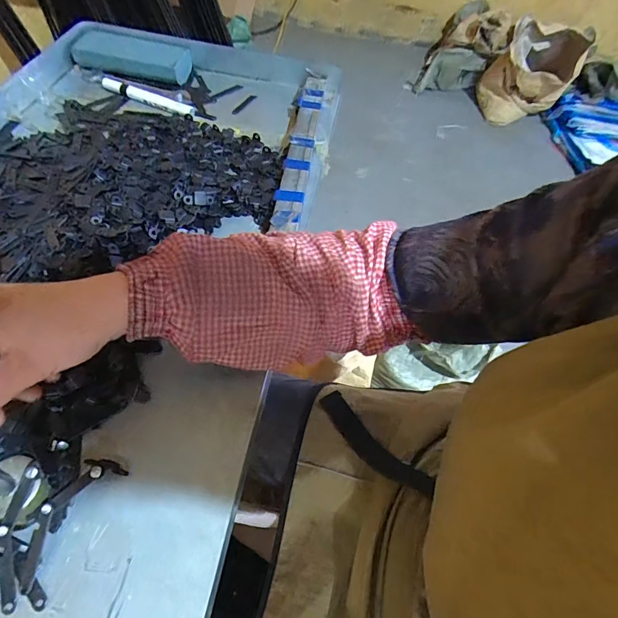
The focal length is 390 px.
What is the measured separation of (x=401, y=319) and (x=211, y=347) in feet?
0.52

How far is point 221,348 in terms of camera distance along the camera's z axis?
0.980ft

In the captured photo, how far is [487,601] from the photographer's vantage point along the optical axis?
0.707 ft

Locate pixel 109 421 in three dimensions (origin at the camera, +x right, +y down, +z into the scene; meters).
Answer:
(-0.160, 0.091, 0.315)

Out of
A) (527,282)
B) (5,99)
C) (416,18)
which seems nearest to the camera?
(527,282)

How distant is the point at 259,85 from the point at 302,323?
17.49 inches

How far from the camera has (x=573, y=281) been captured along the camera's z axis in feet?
0.71

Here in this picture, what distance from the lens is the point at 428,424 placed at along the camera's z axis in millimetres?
482

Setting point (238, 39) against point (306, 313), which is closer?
point (306, 313)

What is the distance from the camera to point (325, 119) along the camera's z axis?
1.822 feet

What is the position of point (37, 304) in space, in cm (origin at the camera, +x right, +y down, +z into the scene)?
(-16.9, -0.3, 24.3)

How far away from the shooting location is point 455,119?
199.2 centimetres

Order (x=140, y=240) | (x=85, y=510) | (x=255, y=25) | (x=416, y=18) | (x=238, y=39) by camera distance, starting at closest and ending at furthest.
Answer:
(x=85, y=510)
(x=140, y=240)
(x=238, y=39)
(x=416, y=18)
(x=255, y=25)

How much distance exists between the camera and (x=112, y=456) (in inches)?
11.82

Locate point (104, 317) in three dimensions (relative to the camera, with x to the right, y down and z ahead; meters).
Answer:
(-0.134, 0.006, 0.257)

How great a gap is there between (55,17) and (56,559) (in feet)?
5.61

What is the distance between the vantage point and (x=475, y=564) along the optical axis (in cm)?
22.8

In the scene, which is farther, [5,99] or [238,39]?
[238,39]

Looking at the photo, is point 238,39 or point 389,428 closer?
point 389,428

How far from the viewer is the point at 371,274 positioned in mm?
327

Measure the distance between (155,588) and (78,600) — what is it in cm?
4.8

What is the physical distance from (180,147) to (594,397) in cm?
49.0

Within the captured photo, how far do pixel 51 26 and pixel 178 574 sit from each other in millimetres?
1772
